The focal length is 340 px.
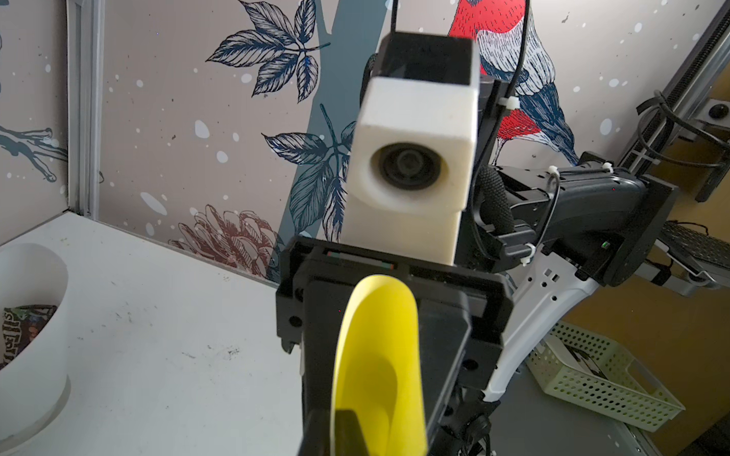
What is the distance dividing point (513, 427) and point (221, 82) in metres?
0.815

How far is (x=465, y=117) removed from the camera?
95mm

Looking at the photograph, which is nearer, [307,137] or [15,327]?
[15,327]

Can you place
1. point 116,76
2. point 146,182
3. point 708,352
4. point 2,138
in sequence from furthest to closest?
point 708,352 → point 146,182 → point 116,76 → point 2,138

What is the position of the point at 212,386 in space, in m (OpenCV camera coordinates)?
(-0.224, 0.217, 0.484)

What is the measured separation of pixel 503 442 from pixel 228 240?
659 mm

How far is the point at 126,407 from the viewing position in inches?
16.35

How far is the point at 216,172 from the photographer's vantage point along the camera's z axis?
70.5 centimetres

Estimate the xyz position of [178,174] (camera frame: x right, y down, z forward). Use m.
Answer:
(-0.399, -0.108, 0.707)

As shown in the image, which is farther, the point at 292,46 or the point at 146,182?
the point at 146,182

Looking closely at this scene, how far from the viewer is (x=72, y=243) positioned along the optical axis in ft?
1.975

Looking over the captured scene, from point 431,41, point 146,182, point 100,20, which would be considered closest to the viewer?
point 431,41

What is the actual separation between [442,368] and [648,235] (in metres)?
0.388

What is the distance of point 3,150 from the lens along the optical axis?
545mm

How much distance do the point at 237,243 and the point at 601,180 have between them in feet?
2.225

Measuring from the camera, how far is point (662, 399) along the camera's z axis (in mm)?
799

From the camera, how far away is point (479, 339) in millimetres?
140

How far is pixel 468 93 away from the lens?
0.315 feet

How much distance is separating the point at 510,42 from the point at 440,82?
24.55 inches

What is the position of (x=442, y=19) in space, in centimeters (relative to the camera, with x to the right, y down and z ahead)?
(12.9, -33.3, 59.9)

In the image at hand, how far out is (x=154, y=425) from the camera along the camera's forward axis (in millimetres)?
412

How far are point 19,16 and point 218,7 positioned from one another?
0.997 ft

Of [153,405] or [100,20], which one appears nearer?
[153,405]
